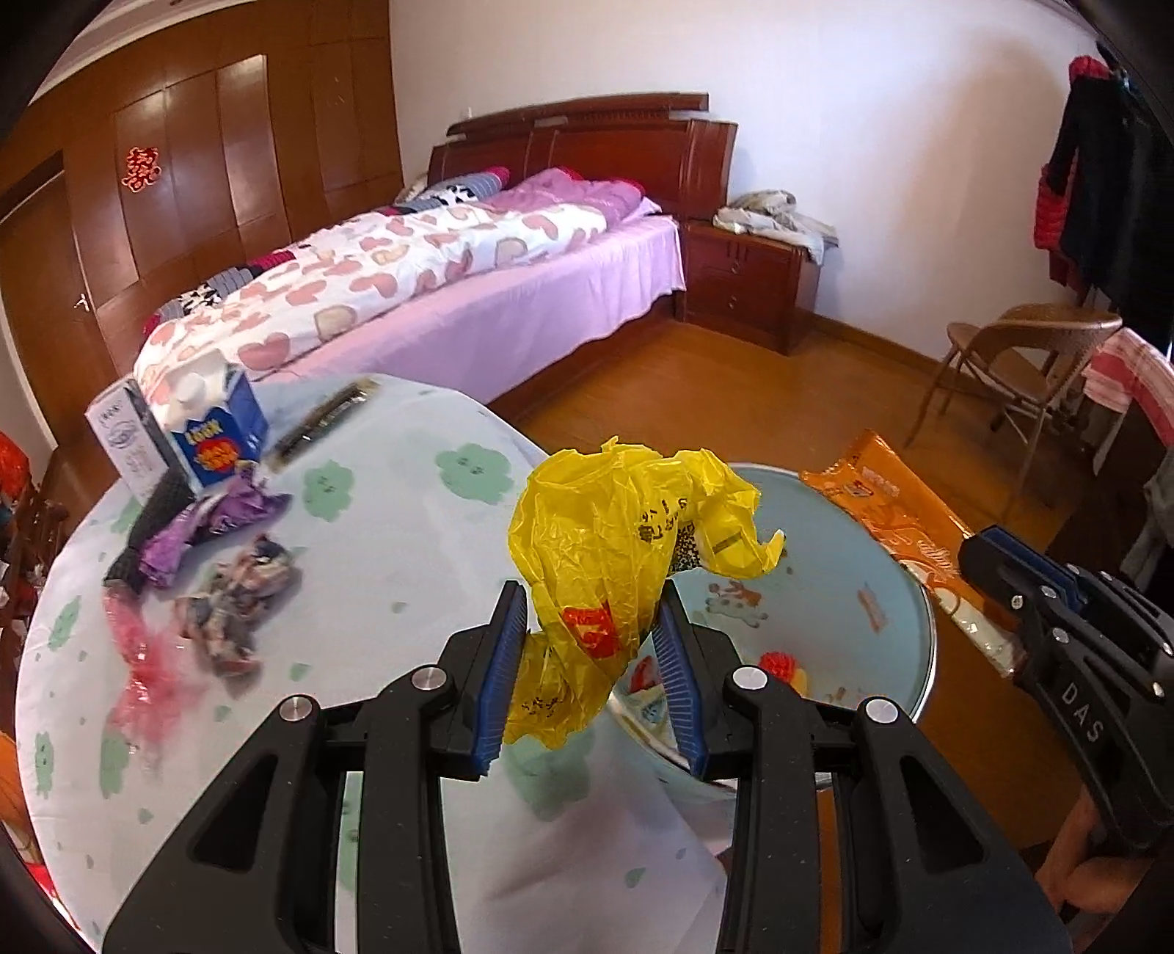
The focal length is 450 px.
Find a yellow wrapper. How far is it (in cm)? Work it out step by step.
Position in the image: (596, 525)
Edges: (525, 488), (646, 633)
Size in pixels = sqrt((646 - 525)^2 + (633 - 488)^2) = 189 px
Actual size ≈ 5.0 cm
Distance = focal length * actual size / size in pixels = 450 * 5.0 / 189 = 11.9 cm
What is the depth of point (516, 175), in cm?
203.4
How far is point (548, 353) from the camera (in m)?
1.356
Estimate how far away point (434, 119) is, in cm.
238.1
